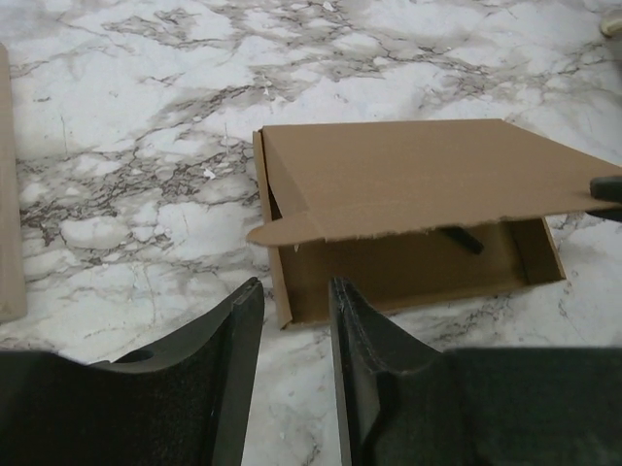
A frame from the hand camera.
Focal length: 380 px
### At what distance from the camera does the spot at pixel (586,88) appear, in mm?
about 382 mm

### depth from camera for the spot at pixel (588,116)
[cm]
about 36.9 cm

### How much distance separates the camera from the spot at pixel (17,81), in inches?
about 10.5 in

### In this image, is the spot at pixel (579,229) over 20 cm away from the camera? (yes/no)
yes

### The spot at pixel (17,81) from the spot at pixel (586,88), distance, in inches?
about 19.7 in

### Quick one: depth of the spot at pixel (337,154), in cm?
about 21.0 cm

